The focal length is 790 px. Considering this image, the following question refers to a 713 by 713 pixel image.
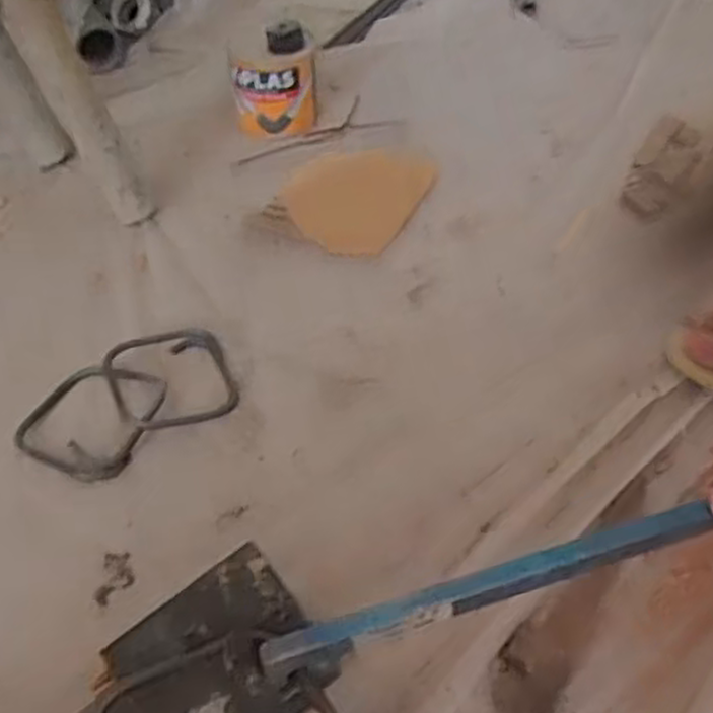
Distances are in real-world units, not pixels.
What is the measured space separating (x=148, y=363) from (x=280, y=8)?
0.631 metres

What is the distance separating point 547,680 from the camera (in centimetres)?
47.7

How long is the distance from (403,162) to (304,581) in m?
0.461

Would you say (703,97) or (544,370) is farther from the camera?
(703,97)

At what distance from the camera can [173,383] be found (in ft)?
2.108

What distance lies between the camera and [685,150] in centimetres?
87.5

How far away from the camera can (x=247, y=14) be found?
41.34 inches

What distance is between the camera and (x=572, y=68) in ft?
3.234

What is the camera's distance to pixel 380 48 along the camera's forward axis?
3.261 ft

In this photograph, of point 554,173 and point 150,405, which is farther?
point 554,173

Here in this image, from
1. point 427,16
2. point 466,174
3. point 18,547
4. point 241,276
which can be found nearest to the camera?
point 18,547

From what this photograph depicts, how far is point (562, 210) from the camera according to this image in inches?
31.21

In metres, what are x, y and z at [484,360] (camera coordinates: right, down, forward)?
(0.109, 0.003, 0.665)

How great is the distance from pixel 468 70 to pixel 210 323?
1.662 ft

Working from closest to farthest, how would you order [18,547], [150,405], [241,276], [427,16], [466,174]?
[18,547] → [150,405] → [241,276] → [466,174] → [427,16]

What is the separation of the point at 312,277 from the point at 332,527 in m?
0.254

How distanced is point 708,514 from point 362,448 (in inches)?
10.49

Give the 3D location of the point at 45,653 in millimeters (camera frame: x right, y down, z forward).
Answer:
(-199, 190, 513)

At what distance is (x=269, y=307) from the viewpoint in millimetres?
697

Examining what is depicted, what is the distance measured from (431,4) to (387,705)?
0.920 metres

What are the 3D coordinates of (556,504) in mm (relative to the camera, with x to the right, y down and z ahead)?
(145, 107, 567)

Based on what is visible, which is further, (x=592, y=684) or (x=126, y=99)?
(x=126, y=99)

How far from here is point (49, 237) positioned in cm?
76.8
